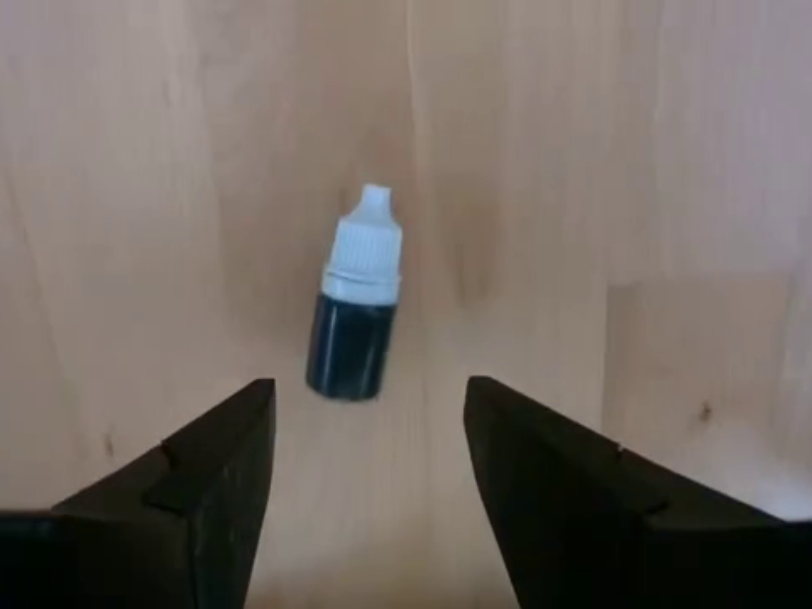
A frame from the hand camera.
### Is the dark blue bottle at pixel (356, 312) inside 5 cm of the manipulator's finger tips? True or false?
true

